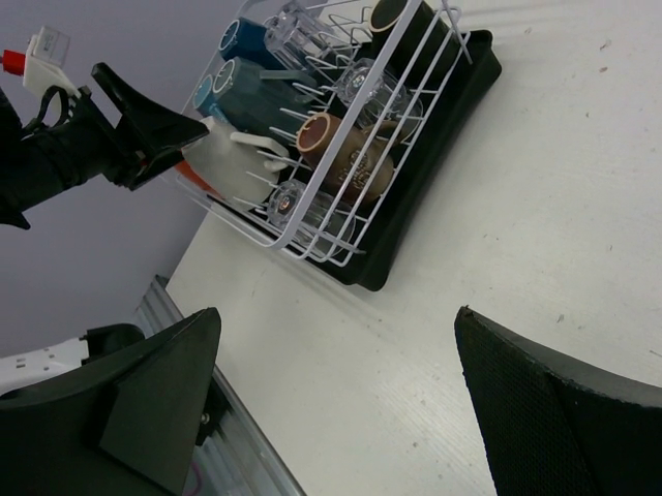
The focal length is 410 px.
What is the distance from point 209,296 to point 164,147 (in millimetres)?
305

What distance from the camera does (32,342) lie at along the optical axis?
2.347 ft

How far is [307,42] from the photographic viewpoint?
1.611 feet

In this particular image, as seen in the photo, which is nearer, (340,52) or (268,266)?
(340,52)

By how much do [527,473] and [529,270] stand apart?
0.28 meters

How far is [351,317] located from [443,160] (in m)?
0.20

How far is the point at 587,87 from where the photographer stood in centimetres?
36.1

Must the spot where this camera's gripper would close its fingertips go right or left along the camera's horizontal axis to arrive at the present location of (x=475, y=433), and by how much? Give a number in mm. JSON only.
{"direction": "right", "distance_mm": 108}

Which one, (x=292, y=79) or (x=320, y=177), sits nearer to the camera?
(x=320, y=177)

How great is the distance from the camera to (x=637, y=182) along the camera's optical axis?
0.31 metres

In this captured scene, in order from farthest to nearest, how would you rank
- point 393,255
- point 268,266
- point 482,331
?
1. point 268,266
2. point 393,255
3. point 482,331

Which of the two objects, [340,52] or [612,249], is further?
[340,52]

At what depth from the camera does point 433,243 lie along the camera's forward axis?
1.339 feet

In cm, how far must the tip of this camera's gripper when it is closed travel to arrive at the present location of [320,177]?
19.9

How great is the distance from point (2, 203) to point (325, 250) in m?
0.29

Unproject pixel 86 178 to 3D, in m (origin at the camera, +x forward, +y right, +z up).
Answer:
(0.399, -0.250, 0.076)

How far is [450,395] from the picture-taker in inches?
13.43

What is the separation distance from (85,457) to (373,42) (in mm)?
408

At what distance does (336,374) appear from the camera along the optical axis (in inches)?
16.90

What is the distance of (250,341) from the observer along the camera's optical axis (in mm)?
545

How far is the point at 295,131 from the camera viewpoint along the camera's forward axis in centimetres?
54.2

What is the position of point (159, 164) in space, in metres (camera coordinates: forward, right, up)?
(0.494, -0.219, 0.109)

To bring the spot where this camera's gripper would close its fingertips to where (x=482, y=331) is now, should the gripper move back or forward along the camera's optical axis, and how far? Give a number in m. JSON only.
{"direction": "back", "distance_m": 0.032}

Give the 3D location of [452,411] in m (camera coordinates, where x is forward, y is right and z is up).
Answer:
(0.335, 0.094, -0.130)

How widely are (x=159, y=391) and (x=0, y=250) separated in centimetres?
73.7

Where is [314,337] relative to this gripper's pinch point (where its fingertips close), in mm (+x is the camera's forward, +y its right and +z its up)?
(320, -26, -78)

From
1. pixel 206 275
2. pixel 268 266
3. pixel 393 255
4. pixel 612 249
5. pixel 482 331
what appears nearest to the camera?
pixel 482 331
